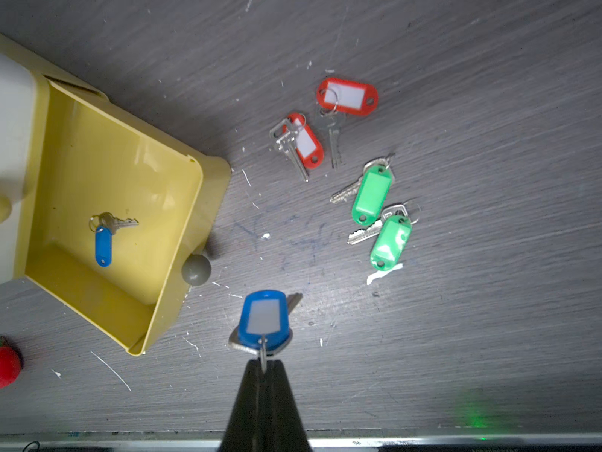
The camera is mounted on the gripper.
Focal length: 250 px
how far the keys at pixel (304, 140) from the open yellow drawer at pixel (209, 195)
[metres] A rough figure will do. 0.09
Work out whether the spot at pixel (570, 341) or the spot at pixel (118, 430) is the more distant one. spot at pixel (118, 430)
Find the depth of the keys at pixel (304, 140). [metres] A rough figure will do. 0.22
How far away from the viewer does the grey tabletop at pixel (509, 117) sit, in metres? A rough figure will do. 0.20
What's the z-distance of the open yellow drawer at pixel (209, 195) from the camera, in metres? A rough figure will do. 0.21
